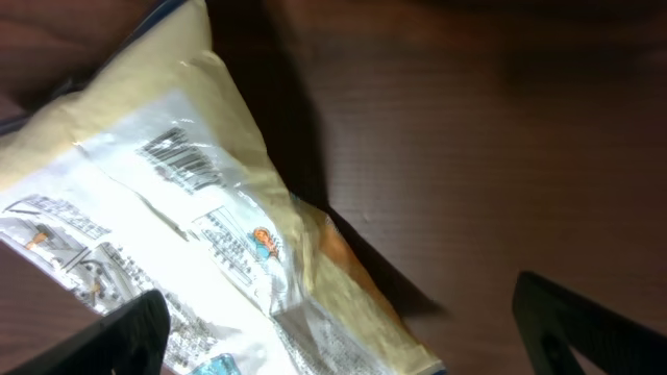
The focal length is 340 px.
Question: Which is nearer in depth, the spot at [549, 358] or the spot at [39, 28]? Reply in plain English.
Answer: The spot at [549, 358] is closest.

Question: Which is nearer in depth, the spot at [332, 292] or the spot at [562, 276]? Reply in plain English.
Answer: The spot at [332, 292] is closest.

Question: Which is nearer in depth, the spot at [104, 238] or the spot at [476, 290]? Reply in plain English.
Answer: The spot at [104, 238] is closest.

Question: For this image, determine the depth of the spot at [606, 285]. I need it in millimeters. Reply in plain English.
Answer: That's 183 millimetres.

Question: Could you work out the distance between the spot at [104, 238] and the spot at [39, 28]? I need it in millimeters. Reply in plain English.
Answer: That's roughly 96 millimetres.

Question: How far apart, point to point, are the spot at [606, 285] and the spot at [549, 358]? I need it in millimeters. Reply in plain English.
Answer: ~142 millimetres

